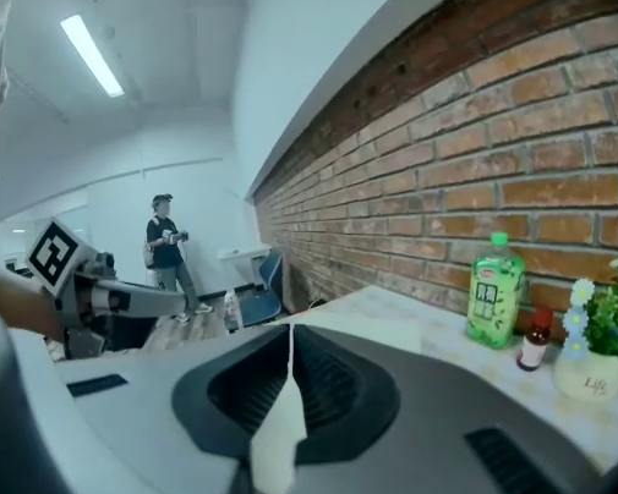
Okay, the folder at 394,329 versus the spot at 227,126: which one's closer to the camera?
The folder at 394,329
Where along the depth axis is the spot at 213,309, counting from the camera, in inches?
89.8 in
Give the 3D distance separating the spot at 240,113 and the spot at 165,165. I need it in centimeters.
154.4 cm
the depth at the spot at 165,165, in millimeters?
2192 mm
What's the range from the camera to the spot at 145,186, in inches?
82.8 in
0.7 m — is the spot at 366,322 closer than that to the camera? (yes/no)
Yes
